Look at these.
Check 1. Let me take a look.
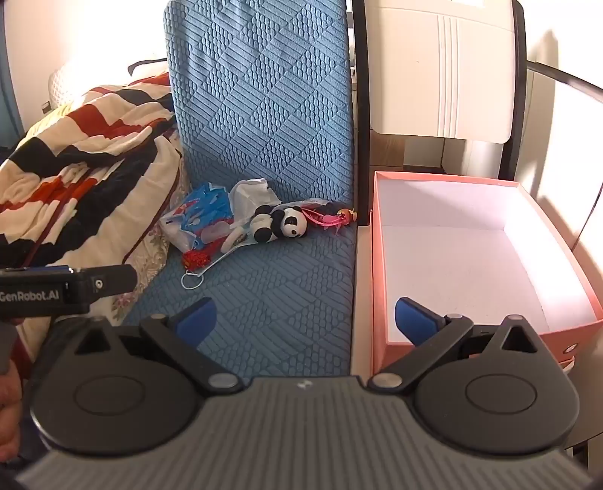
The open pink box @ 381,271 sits 30 centimeters from the camera.
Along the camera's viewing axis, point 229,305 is 41 centimeters out.
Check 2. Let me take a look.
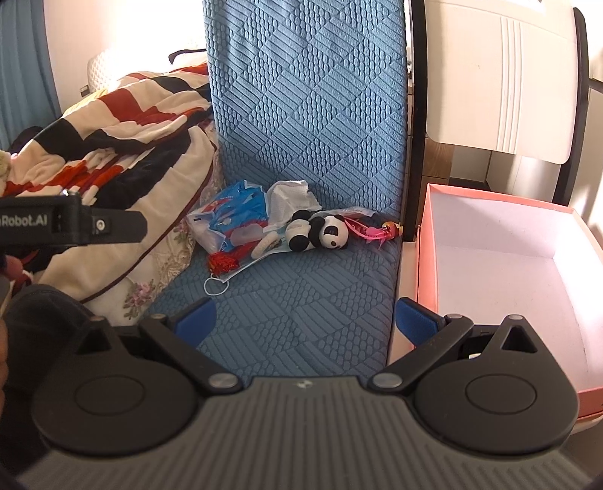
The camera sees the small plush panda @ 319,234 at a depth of 46 centimeters.
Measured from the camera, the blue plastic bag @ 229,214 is 50 centimeters away.
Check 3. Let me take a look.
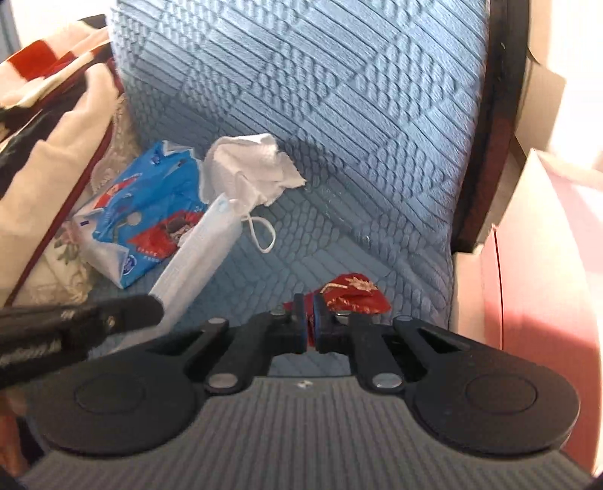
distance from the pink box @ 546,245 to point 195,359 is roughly 18 centimeters
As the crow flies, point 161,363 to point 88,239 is 24 centimeters.
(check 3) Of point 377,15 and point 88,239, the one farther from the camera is point 88,239.
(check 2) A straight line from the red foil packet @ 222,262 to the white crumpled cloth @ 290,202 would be 18 centimeters long.
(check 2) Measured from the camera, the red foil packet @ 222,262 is 44 centimeters away.
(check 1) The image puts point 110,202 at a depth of 39 centimeters.
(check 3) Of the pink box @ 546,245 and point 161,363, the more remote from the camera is the pink box @ 546,245.
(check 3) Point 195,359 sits 6 centimeters from the camera.
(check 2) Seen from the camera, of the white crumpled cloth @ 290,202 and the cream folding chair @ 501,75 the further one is the white crumpled cloth.
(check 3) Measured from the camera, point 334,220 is 27 centimeters away.
